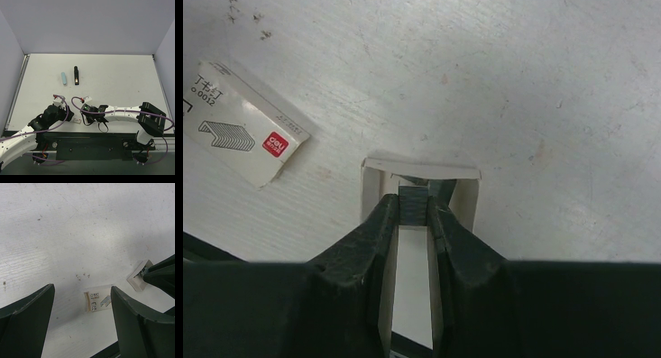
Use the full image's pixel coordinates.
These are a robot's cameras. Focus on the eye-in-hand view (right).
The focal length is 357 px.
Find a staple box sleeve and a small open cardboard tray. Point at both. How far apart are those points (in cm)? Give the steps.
Staple box sleeve: at (237, 123), depth ≈ 14.6 cm
Small open cardboard tray: at (465, 196), depth ≈ 16.6 cm
Gap in the image plane ≈ 10.2 cm
Depth gap = 16.6 - 14.6 = 2.0 cm
Straight-line distance = √(gap in the image plane² + depth gap²) = √(10.2² + 2.0²) = 10.4 cm
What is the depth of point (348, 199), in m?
0.173
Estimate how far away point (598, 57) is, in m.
0.146
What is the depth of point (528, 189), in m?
0.165
